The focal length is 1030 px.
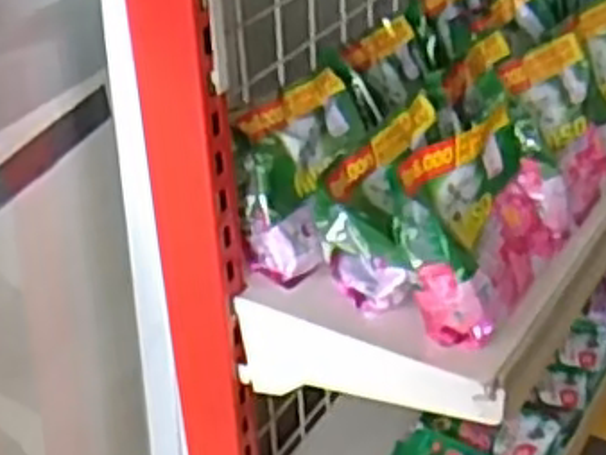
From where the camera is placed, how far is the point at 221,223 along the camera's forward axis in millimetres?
790

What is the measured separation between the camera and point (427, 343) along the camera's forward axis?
0.78m

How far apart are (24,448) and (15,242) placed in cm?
27.6

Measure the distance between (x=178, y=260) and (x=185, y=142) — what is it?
11.2 cm

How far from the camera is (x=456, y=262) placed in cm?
72.1

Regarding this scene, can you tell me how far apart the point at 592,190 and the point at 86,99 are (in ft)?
1.47

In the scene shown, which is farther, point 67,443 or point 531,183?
point 67,443

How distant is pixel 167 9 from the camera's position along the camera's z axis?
686 mm

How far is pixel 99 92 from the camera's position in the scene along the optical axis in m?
0.90

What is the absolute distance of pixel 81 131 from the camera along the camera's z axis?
35.41 inches

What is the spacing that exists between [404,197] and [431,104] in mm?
131

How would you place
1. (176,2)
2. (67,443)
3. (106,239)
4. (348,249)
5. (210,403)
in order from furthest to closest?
(67,443) → (106,239) → (210,403) → (348,249) → (176,2)

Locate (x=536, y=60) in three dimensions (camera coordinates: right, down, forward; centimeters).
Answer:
(19.7, -14.1, 86.2)

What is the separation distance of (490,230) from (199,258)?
22.4cm

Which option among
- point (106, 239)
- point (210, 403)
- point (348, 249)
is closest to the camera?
point (348, 249)

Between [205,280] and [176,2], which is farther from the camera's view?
[205,280]

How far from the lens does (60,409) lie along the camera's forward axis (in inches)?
42.20

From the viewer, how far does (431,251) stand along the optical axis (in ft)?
2.39

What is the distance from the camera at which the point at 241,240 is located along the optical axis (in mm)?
817

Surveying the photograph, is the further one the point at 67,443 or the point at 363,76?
the point at 67,443

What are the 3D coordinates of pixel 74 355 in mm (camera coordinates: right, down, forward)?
(-228, 127, 1042)

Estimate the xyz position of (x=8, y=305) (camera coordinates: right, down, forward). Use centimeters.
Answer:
(-26.7, 7.0, 94.3)

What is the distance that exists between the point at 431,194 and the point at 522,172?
5.28 inches
